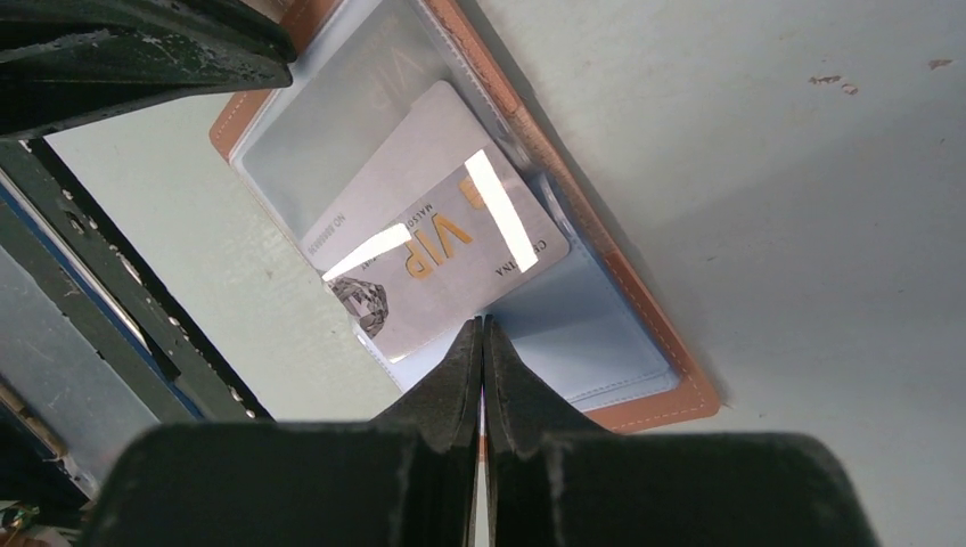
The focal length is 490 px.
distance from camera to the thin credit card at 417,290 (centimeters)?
15.5
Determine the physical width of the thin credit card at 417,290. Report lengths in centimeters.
3.7
